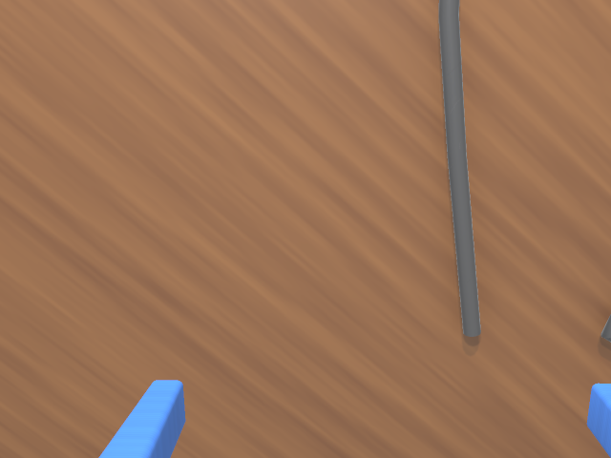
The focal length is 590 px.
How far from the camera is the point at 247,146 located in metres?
0.161

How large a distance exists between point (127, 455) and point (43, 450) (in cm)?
12.7

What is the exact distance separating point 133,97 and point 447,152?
8.5cm

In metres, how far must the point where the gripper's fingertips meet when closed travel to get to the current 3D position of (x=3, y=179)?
0.125

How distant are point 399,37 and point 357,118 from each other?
0.023m

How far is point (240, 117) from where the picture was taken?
159 mm

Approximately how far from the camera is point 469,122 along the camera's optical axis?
0.157m

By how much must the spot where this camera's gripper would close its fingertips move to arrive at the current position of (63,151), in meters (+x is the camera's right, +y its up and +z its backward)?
(-0.081, 0.053, -0.059)

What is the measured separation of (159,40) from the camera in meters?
0.155

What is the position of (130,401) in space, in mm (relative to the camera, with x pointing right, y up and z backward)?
(-54, -54, -185)

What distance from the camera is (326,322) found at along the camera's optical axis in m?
0.174

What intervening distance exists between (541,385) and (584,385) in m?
0.013

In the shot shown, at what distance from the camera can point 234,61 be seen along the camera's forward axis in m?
0.155

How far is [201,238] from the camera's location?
0.169 meters

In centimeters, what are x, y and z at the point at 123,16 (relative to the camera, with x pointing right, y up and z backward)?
(-4.7, 5.5, -15.4)

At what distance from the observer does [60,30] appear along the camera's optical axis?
15.5 centimetres

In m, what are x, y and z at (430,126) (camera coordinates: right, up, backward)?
(0.033, 0.028, -0.157)

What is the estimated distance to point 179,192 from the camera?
166mm

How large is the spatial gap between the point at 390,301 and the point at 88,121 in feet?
0.322

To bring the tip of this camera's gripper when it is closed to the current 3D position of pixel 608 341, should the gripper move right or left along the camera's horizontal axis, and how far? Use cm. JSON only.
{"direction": "right", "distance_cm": 7.5}

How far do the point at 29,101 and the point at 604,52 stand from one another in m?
0.152
